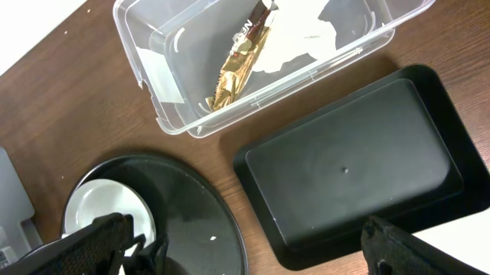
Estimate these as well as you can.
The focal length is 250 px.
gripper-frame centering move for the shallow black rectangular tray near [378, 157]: 0.18 m to the right and 0.09 m down.
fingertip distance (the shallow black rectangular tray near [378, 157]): 0.30 m.
